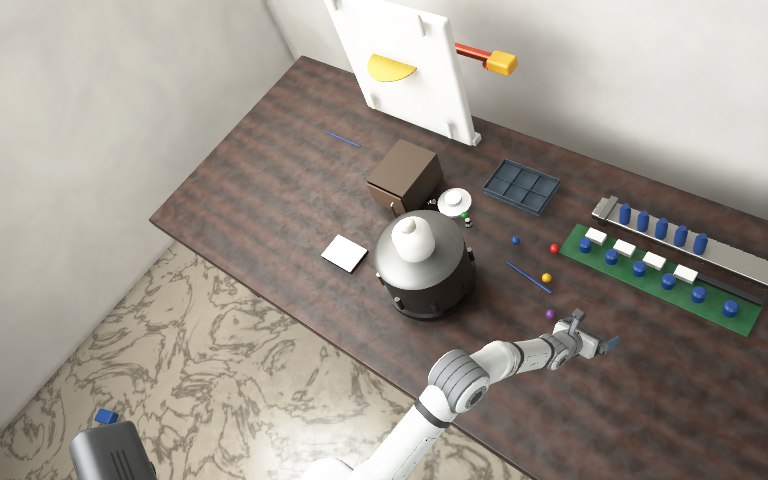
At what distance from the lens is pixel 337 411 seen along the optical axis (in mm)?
2646

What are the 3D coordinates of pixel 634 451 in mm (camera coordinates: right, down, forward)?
(633, 534, 1570)

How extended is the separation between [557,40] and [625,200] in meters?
0.640

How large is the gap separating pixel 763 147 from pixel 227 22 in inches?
95.83

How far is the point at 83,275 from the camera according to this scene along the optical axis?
307.0cm

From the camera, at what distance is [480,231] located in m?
2.036

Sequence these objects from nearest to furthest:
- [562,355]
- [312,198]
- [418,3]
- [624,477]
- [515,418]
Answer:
1. [562,355]
2. [624,477]
3. [515,418]
4. [312,198]
5. [418,3]

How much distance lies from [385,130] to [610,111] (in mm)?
840

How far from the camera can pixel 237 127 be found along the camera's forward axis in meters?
2.635

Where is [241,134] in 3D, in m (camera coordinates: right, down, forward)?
(-0.597, -0.442, 2.605)

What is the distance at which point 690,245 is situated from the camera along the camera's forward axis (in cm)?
178.4

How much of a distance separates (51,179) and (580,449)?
242.1cm

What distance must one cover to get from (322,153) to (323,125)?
14.8cm

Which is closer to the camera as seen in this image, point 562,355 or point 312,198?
point 562,355

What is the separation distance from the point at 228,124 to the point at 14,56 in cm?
113.5

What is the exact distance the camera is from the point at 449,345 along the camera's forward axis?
1856 mm

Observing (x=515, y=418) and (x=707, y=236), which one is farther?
(x=707, y=236)

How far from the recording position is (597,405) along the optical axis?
1653 mm

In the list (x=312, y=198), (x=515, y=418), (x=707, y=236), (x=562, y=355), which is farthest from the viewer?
(x=312, y=198)

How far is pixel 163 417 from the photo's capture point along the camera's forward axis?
9.387ft

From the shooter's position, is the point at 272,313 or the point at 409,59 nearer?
the point at 409,59

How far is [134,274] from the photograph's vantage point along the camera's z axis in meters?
3.310

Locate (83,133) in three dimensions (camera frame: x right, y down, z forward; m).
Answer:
(-1.341, -0.475, 2.774)
